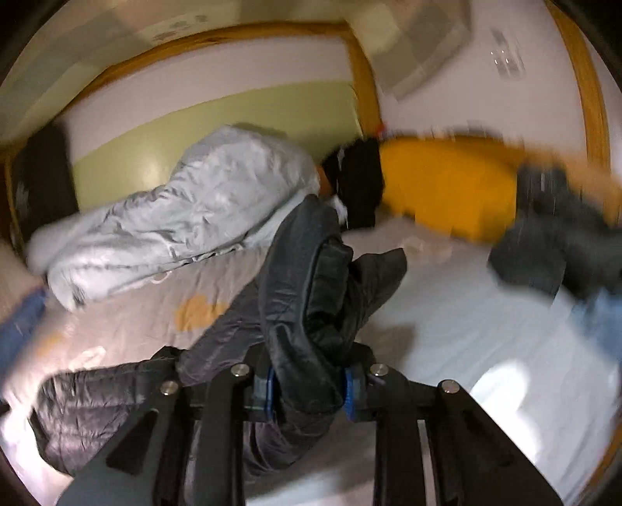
**quick check: the orange cushion located at (447, 187) or the jacket located at (307, 296) closer to cam?**
jacket

**The spot at (449, 248) or the spot at (349, 89), which one's closer?**
spot at (449, 248)

**the depth at the spot at (418, 396) (m)? Digits only.**
0.066

**Guess how far the spot at (446, 85) is from the lens. Give it in m. Digits only.**
0.551

**Give me the range from the camera to the spot at (386, 220). Give it in m. Digits only.**
0.691

**Quick sanity check: the spot at (317, 183) more than 0.9 meters out from the camera? Write 1 for yes and 0 for no.**
0

**More than 0.4 meters between the camera and the spot at (285, 78)? Write 1 for yes and 0 for no.**
1

